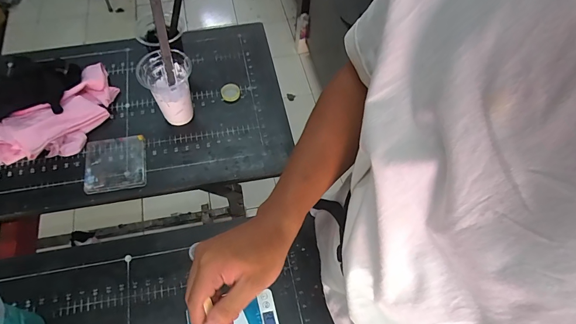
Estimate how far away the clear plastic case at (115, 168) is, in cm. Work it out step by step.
Edges: (85, 164), (146, 164)
True span: about 11.0 cm
Span in pixels = 146 - 85 = 61 px
Focal length: about 340 px
Depth = focal length * true span / span in pixels = 340 * 11.0 / 61 = 61.3 cm
